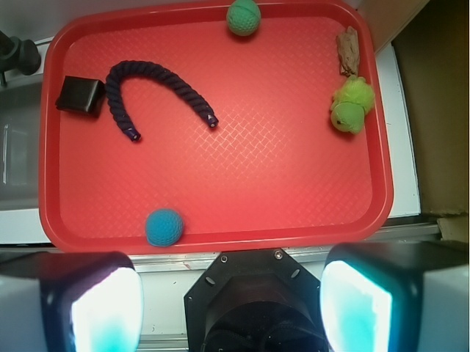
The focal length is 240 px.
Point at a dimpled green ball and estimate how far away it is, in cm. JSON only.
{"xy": [242, 16], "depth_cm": 27.1}
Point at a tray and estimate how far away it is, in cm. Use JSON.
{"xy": [294, 191], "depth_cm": 28.0}
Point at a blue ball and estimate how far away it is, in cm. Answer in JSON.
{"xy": [163, 226], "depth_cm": 25.3}
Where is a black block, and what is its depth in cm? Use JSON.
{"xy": [79, 96], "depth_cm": 27.6}
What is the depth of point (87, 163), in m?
0.29
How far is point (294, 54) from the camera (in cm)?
29.3
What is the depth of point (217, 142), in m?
0.28
